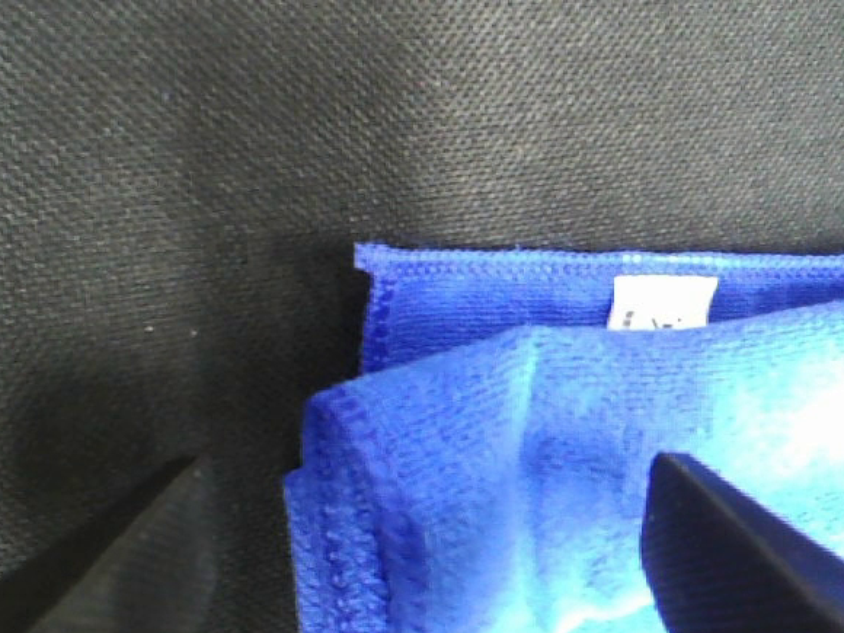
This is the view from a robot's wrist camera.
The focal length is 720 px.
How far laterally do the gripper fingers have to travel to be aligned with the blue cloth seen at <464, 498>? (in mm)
Best guess: 6 mm to the right.

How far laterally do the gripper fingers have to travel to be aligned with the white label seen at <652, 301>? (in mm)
Best guess: 49 mm to the right.

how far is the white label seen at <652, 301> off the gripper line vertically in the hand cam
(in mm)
You need 20 mm up.

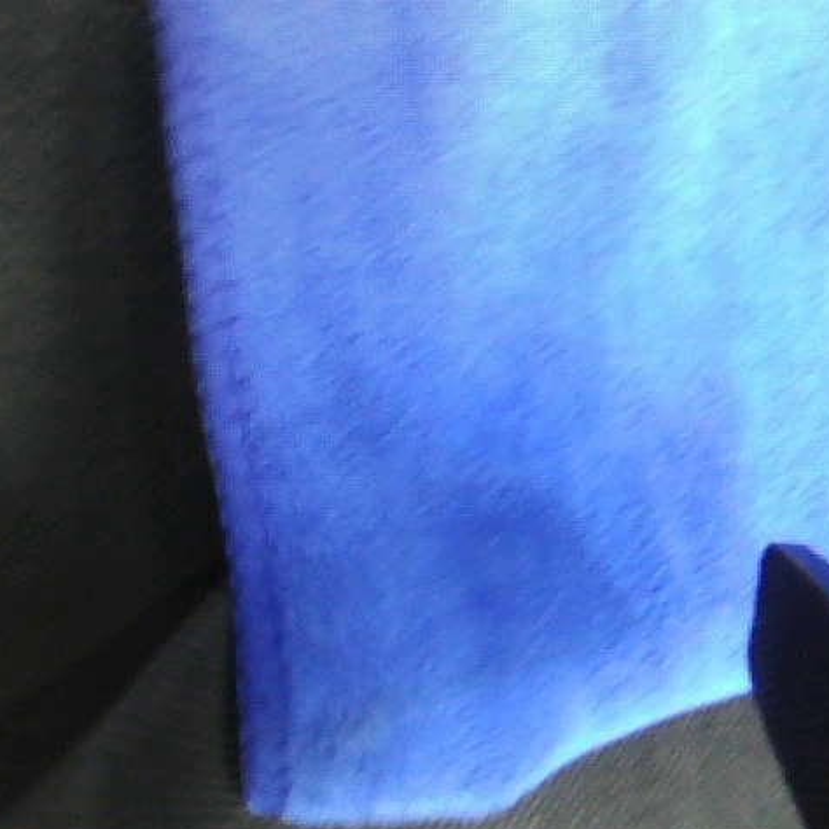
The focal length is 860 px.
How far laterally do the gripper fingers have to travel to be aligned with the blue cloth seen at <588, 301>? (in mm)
Best guess: 11 mm to the right.

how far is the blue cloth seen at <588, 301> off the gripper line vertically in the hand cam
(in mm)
You need 39 mm up.

